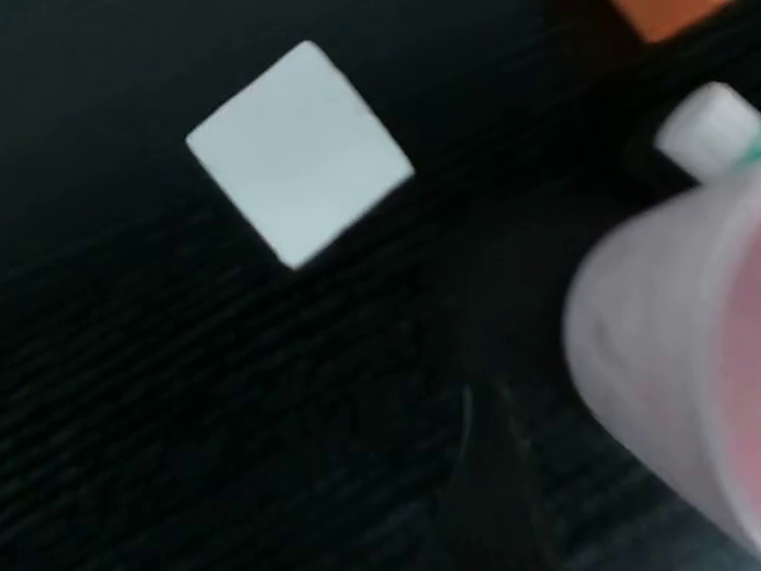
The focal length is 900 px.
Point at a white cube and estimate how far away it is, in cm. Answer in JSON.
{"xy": [300, 153], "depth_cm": 19.7}
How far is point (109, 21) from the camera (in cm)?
22.1
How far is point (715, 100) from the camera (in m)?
0.214
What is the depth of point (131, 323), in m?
0.211
